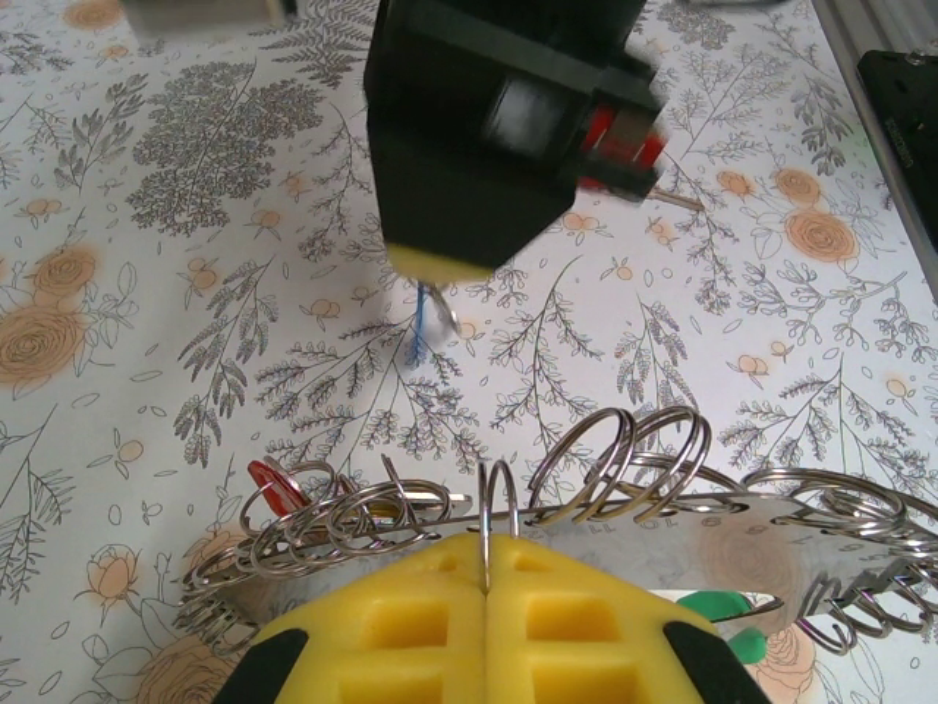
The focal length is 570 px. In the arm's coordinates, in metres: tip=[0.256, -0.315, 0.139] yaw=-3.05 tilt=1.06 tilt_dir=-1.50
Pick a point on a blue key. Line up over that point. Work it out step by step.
Blue key: at (419, 326)
Spot straight below the gripper: (472, 658)
Offset right in the image ≈ -0.024 m
Offset up in the image ≈ 0.137 m
Image right, in the arm's axes = (cos(yaw), sin(yaw)) = (cos(-3.05), sin(-3.05)) = (-0.996, -0.091)
Image up, in the arm's axes = (-sin(yaw), cos(yaw)) = (0.091, -0.996)
Move = offset right × image right + offset up × image up = -0.024 × (-0.996, -0.091) + 0.137 × (0.091, -0.996) = (0.036, -0.134) m
Goal = tip + move = (0.256, -0.315) + (0.036, -0.134) = (0.292, -0.449) m
Distance to move = √(0.036² + (-0.134)²) = 0.139 m
Lined up before moving (within 0.02 m)? 0.139 ≥ 0.02, so no
